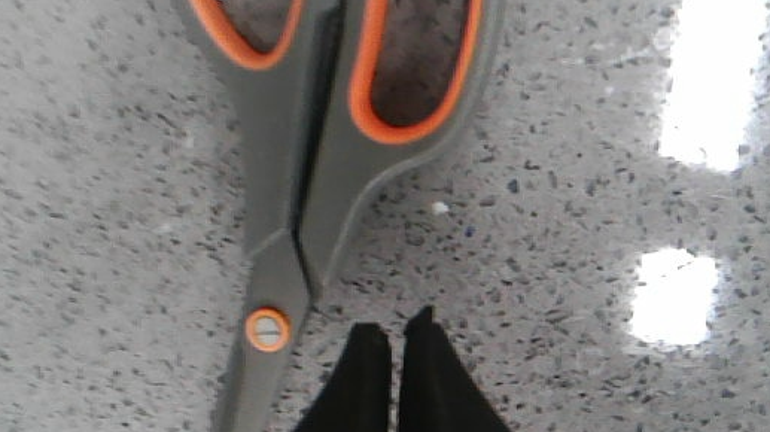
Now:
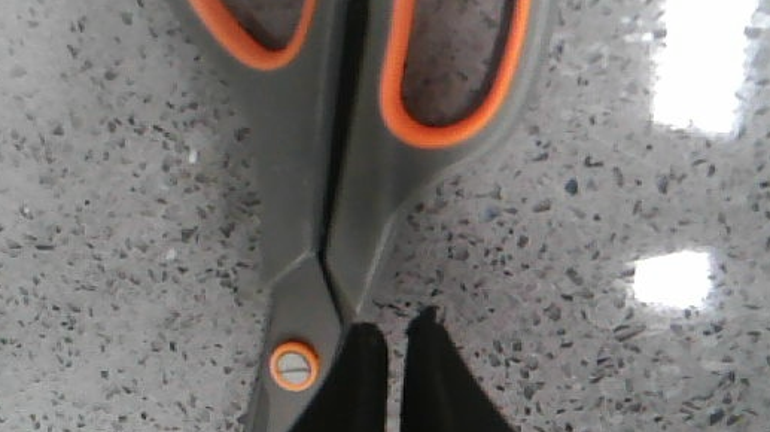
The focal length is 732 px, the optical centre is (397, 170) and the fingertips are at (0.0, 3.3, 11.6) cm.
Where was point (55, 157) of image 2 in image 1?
[71, 136]
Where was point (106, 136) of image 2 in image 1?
[116, 120]
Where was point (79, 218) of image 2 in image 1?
[89, 191]
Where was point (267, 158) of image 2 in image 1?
[252, 146]
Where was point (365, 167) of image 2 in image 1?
[335, 159]
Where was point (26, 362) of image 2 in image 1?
[34, 318]
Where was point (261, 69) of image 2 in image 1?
[251, 68]
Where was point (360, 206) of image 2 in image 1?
[329, 193]
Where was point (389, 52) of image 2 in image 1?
[359, 59]
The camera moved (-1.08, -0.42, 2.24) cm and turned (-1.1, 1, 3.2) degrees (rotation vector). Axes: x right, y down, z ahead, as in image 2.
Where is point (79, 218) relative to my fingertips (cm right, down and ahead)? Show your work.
In image 1: (89, 191)
Lens distortion: small
With the camera's turn undone = (89, 191) rotated by (1.1, -1, -3.2) degrees = (75, 195)
Disparity in y = 195 - 218 = -23 px
Pixels from centre = 195 - 170 = 25 px
Depth = (focal length × move down - pixels from centre × move ahead) / disparity = (732 × (-0.42) - 25 × 2.24) / (-23) = (-307.44 - 56) / (-23) = -363.44 / (-23) = 15.8 cm
Right of the camera = (x - centre x) × depth / focal length = (79 - 397) × 15.8 / 732 = -6.9 cm
Down from the camera = (y - centre y) × depth / focal length = (218 - 170) × 15.8 / 732 = 1.0 cm
From the fingertips = (right, down, depth) - fingertips = (-6.9, 1.0, 15.8) - (0.0, 3.3, 11.6) = (-6.9, -2.3, 4.2) cm
Would closing now pinch that exact spot? no
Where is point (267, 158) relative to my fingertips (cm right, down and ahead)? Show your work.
In image 1: (252, 146)
Lens distortion: small
With the camera's turn undone = (252, 146) rotated by (1.1, -1, -3.2) degrees = (237, 140)
Disparity in x = 237 - 267 = -30 px
Pixels from centre = 237 - 397 = -160 px
Depth = (focal length × move right - pixels from centre × move ahead) / disparity = (732 × (-1.08) - (-160) × 2.24) / (-30) = (-790.56 - (-358.4)) / (-30) = -432.16 / (-30) = 14.4 cm
Right of the camera = (x - centre x) × depth / focal length = (267 - 397) × 14.4 / 732 = -2.6 cm
Down from the camera = (y - centre y) × depth / focal length = (158 - 170) × 14.4 / 732 = -0.2 cm
From the fingertips = (right, down, depth) - fingertips = (-2.6, -0.2, 14.4) - (0.0, 3.3, 11.6) = (-2.6, -3.5, 2.8) cm
Would closing now pinch that exact spot? no
